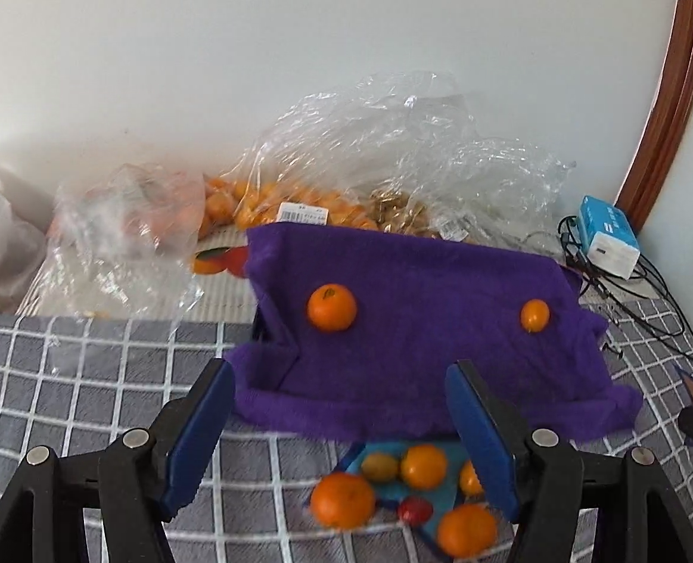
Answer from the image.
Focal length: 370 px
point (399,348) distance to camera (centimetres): 32
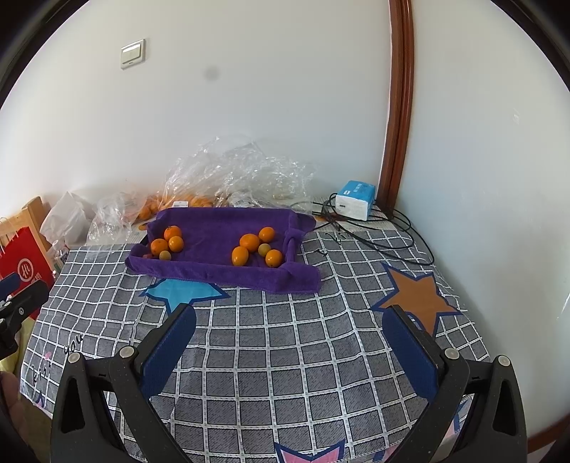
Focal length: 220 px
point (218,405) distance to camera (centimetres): 20
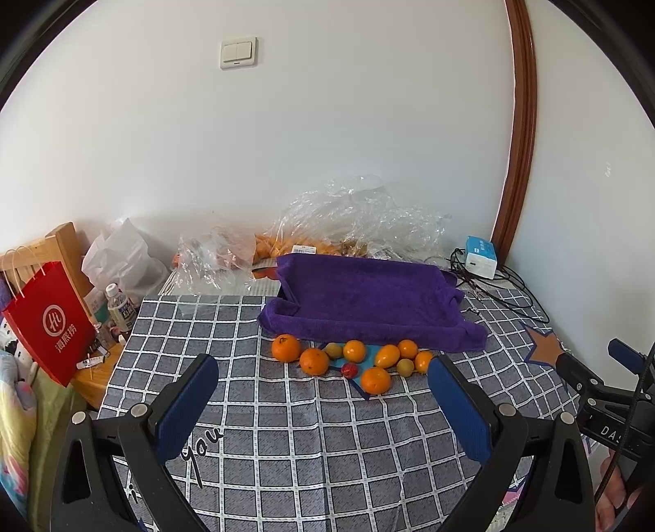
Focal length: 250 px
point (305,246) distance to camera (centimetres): 58
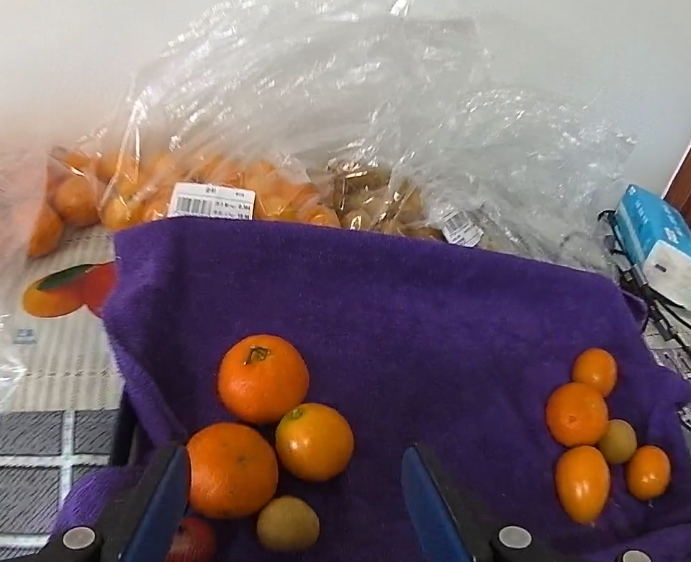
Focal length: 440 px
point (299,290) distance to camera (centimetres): 26
